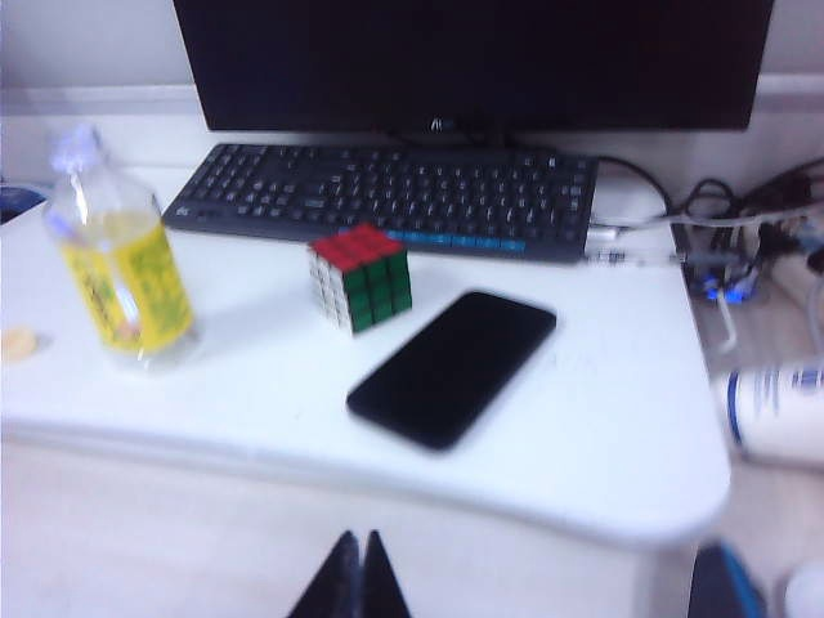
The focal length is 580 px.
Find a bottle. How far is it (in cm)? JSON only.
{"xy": [101, 215], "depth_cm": 36.8}
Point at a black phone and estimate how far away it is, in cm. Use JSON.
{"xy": [428, 393], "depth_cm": 37.7}
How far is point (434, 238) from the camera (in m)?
0.540
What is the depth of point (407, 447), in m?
0.353
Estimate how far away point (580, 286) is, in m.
0.484
